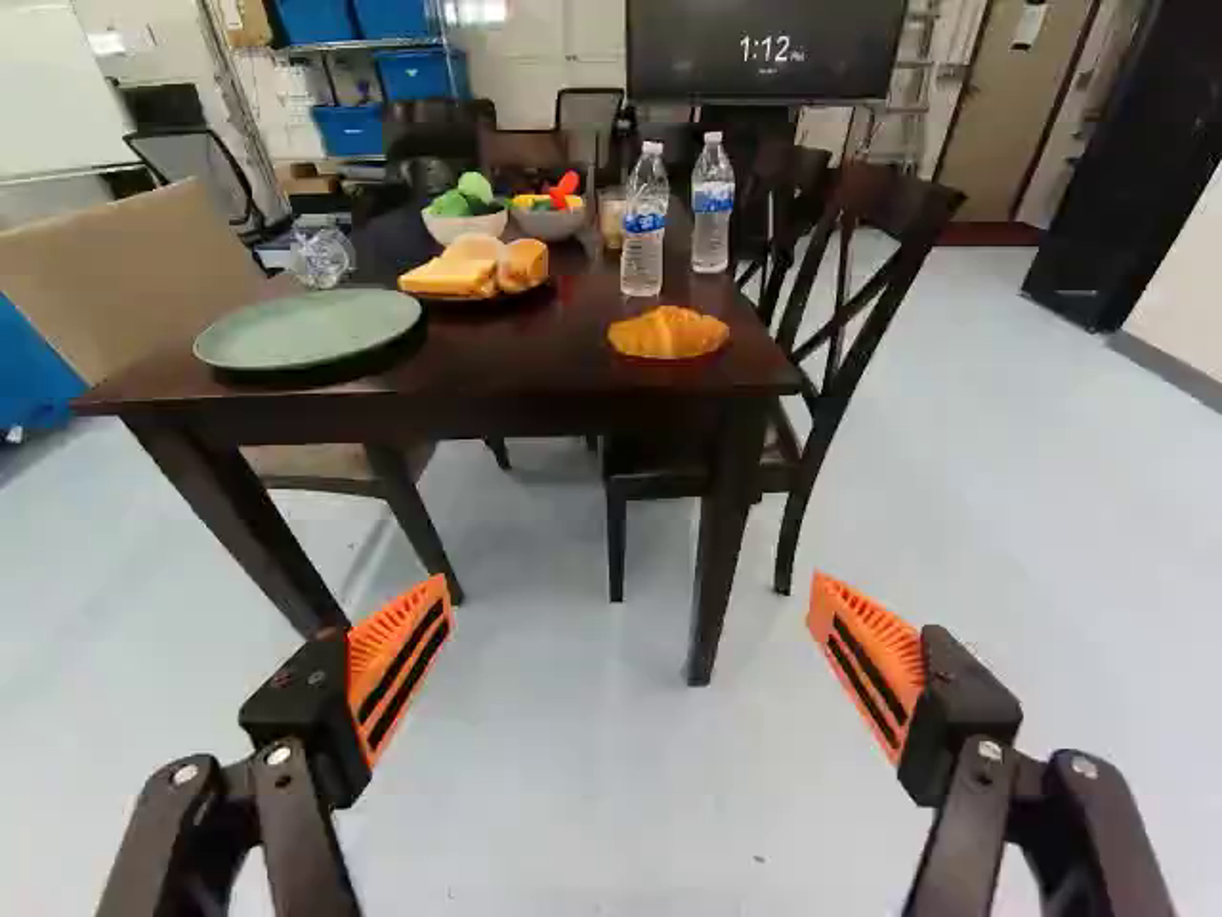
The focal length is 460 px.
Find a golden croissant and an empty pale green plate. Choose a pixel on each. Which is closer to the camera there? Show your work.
Golden croissant: at (671, 333), depth ≈ 51.3 cm
Empty pale green plate: at (310, 329), depth ≈ 59.0 cm
Comparison: 51.3 < 59.0
Answer: golden croissant
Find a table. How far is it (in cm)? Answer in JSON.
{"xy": [514, 390], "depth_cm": 48.9}
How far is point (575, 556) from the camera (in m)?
1.18
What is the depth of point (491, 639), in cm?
101.0
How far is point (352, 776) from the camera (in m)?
0.12
